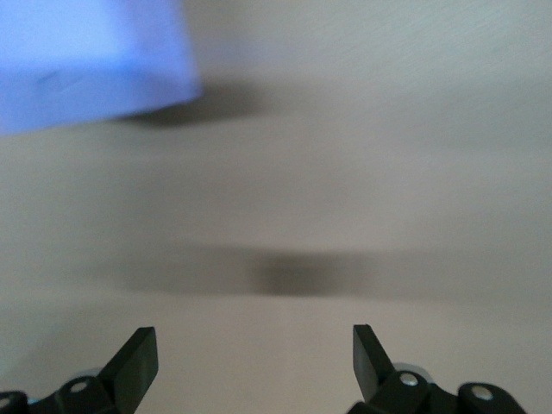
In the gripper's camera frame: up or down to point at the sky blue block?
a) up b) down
a)
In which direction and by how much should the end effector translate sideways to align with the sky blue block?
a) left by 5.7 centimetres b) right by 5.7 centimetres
a)
